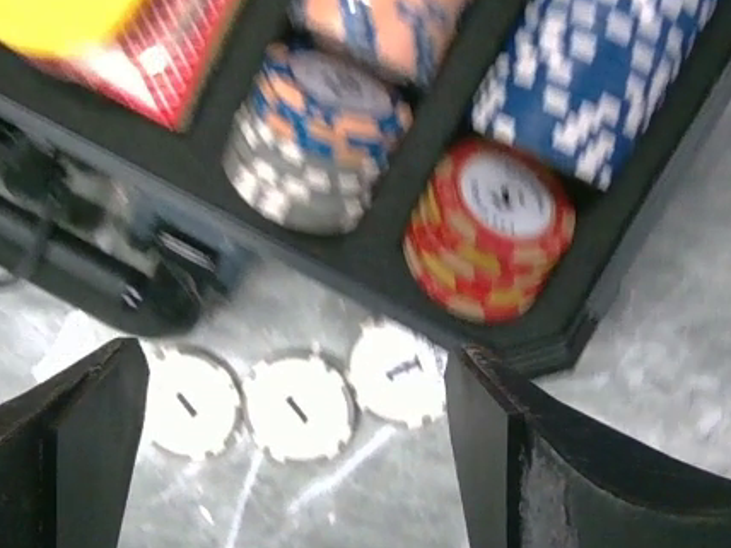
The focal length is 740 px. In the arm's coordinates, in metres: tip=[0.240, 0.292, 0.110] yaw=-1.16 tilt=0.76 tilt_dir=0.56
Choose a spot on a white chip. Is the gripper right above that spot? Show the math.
White chip: at (192, 398)
Where the gripper would land: (350, 287)
Gap right in the picture ≈ -0.057 m
Gap up in the picture ≈ -0.041 m
Picture right, in the arm's axes = (cos(yaw), sin(yaw)) = (cos(-1.16), sin(-1.16)) = (0.399, -0.917)
Picture up, in the arm's axes = (-sin(yaw), cos(yaw)) = (0.917, 0.399)
Move = gap right × picture right + gap up × picture up = -0.057 × (0.399, -0.917) + (-0.041) × (0.917, 0.399) = (-0.060, 0.036) m
Goal = tip + move = (0.240, 0.292) + (-0.060, 0.036) = (0.180, 0.328) m
Length of the move = √((-0.060)² + 0.036²) = 0.070 m
Lined up (within 0.02 m)? 0.070 ≥ 0.02, so no
